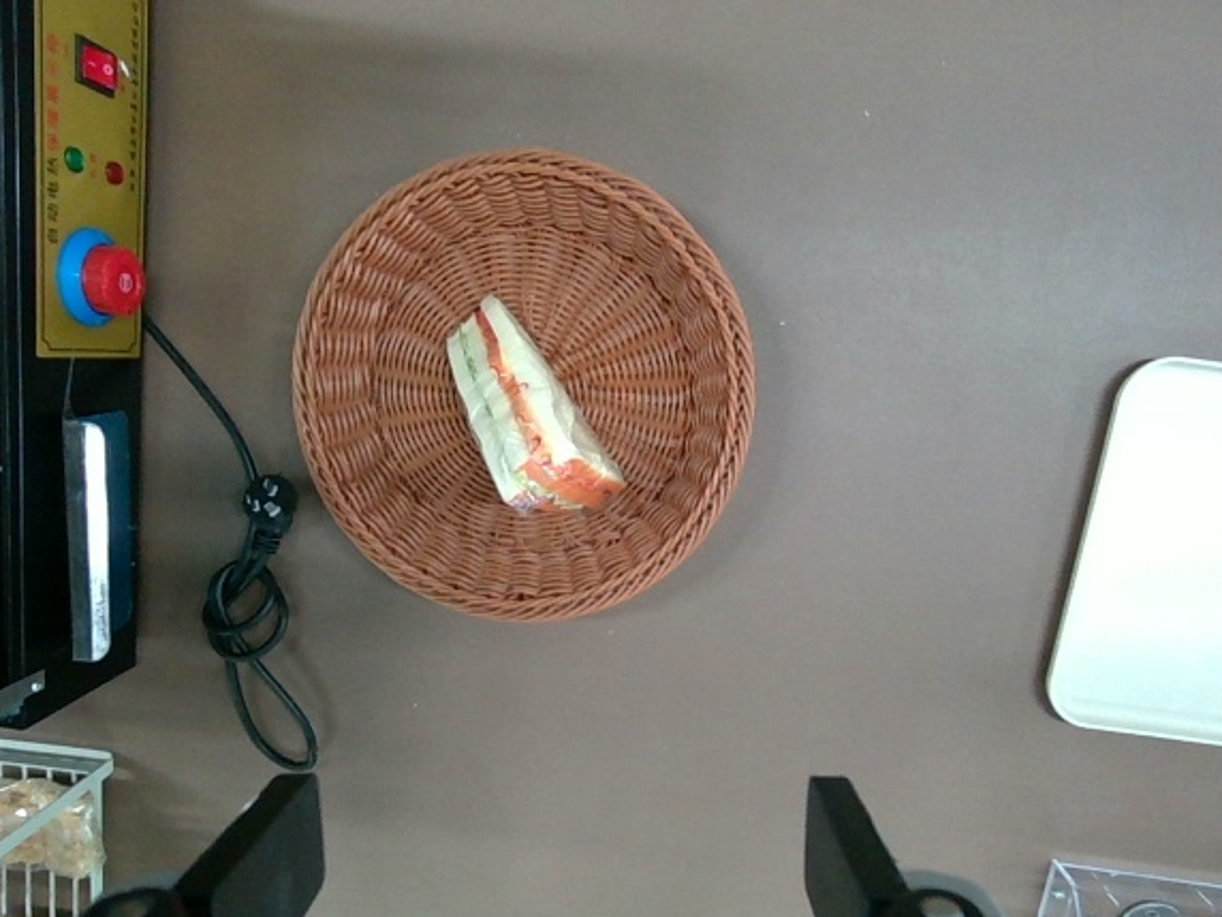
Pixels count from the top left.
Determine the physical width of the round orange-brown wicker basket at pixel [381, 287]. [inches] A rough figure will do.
11in wide.
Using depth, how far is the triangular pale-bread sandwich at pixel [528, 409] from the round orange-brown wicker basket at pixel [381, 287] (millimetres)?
About 154mm.
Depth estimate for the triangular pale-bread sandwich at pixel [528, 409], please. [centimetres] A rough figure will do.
It's about 47cm away.
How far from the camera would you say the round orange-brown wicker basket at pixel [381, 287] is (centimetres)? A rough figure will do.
The camera is 54cm from the round orange-brown wicker basket at pixel [381, 287].
